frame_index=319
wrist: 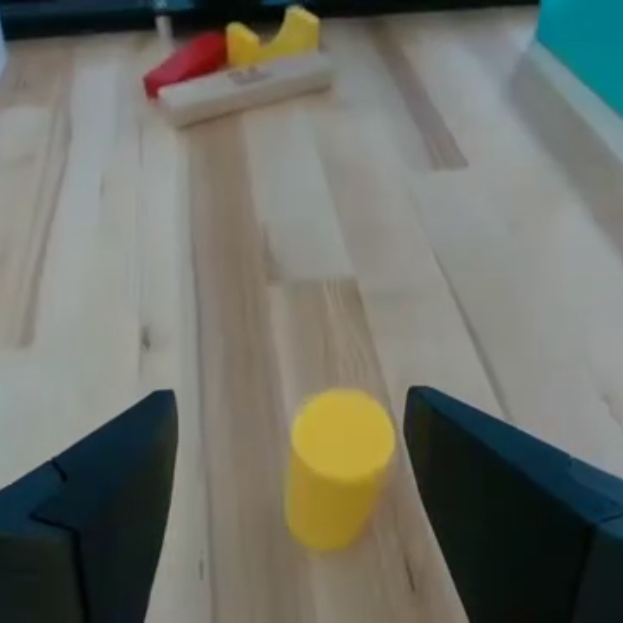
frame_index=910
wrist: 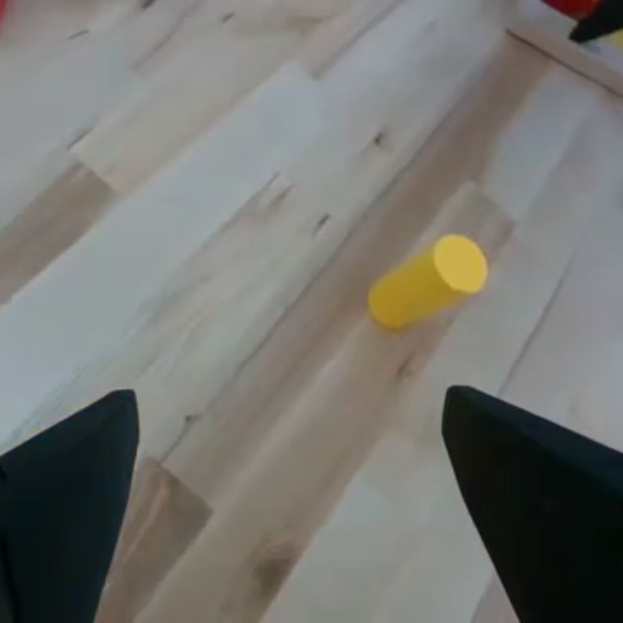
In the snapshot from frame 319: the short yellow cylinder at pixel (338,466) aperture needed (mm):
27
